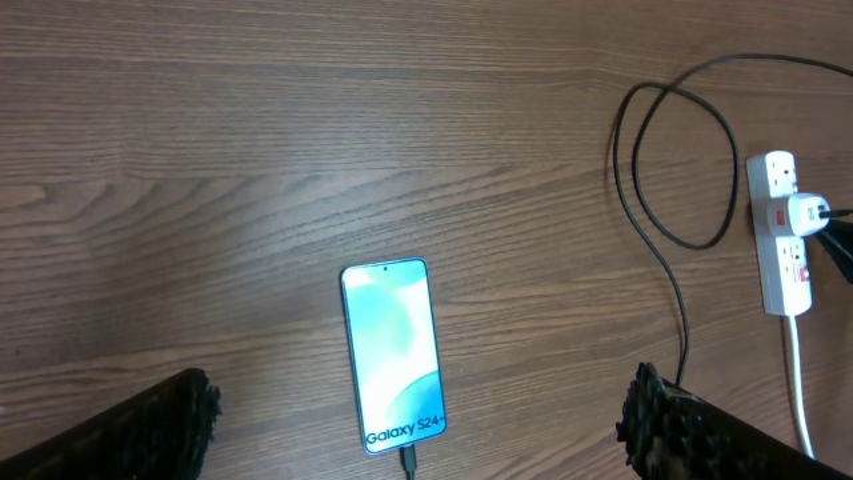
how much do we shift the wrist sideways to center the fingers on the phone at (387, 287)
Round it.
To be in line with the phone at (387, 287), the fingertips should slide 3 centimetres left.
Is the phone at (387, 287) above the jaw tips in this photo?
Yes.
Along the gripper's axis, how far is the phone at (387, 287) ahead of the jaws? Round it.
Moving straight along its axis, the tool tip reaches the level of the phone at (387, 287) after 24 centimetres.
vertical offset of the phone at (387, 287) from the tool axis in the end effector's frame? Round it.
The up/down move of the end effector in its own frame that lines it up with the phone at (387, 287) is 13 centimetres down.
